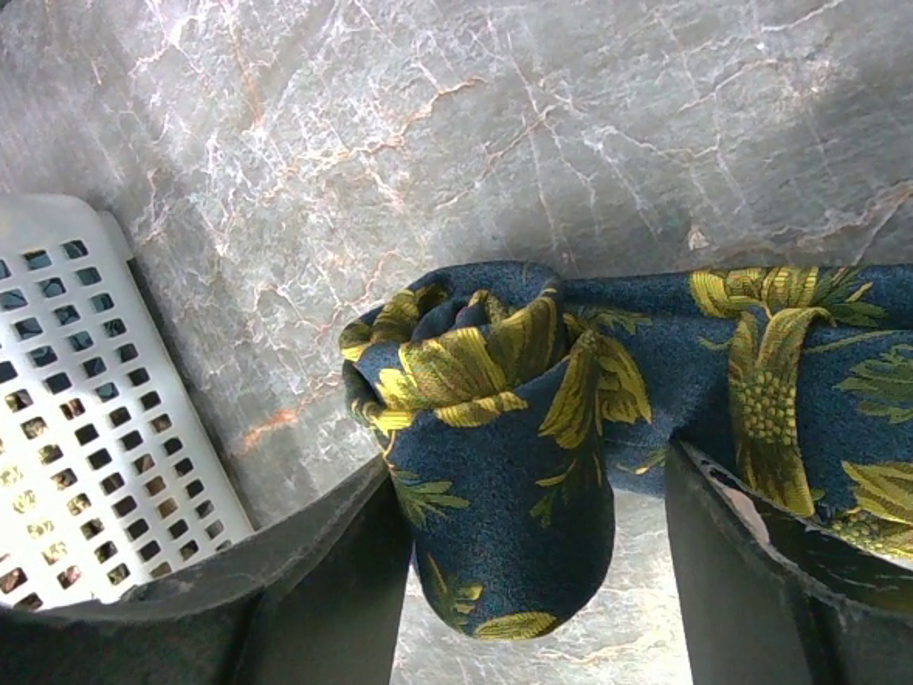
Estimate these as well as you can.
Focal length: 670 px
The forward offset of the white basket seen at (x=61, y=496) from the gripper's fingertips along the approach axis is 0.035 metres.
The lateral offset of the white basket from the gripper fingertips is 0.168 metres to the left.
